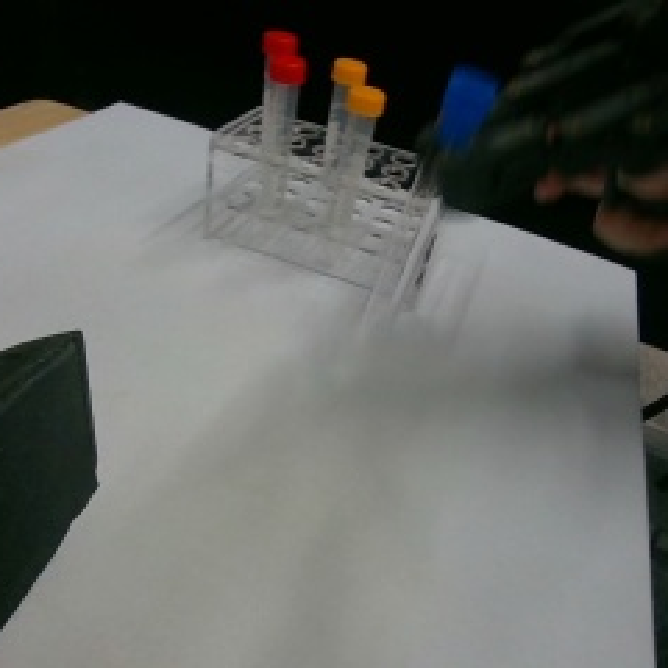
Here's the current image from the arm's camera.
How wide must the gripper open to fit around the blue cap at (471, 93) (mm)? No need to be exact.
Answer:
Close to 15 mm.
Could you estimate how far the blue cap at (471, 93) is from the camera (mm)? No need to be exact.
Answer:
Approximately 200 mm.
